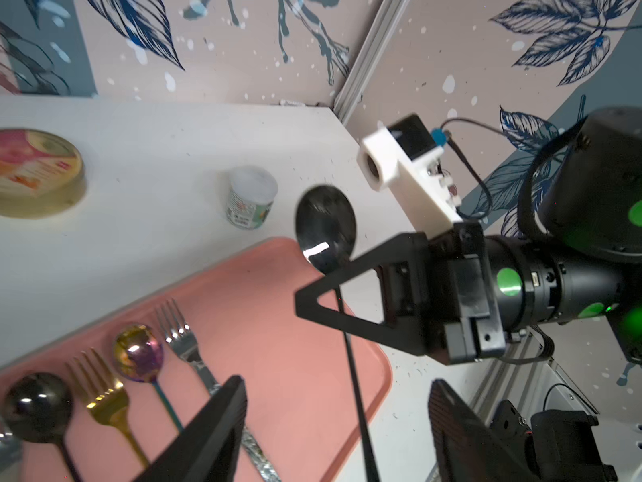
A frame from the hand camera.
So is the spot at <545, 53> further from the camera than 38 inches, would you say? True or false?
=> False.
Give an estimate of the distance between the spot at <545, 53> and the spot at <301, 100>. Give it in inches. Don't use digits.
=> Twenty-one inches.
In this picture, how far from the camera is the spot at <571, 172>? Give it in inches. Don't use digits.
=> Five inches.
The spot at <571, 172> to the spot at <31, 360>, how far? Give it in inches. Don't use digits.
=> Seventeen inches.
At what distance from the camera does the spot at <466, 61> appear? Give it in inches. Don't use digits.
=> Twenty-one inches.
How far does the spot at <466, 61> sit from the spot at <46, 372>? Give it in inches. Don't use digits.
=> Thirty-one inches.
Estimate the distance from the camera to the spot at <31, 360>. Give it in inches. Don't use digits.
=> Ten inches.
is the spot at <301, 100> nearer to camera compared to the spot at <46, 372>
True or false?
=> False.
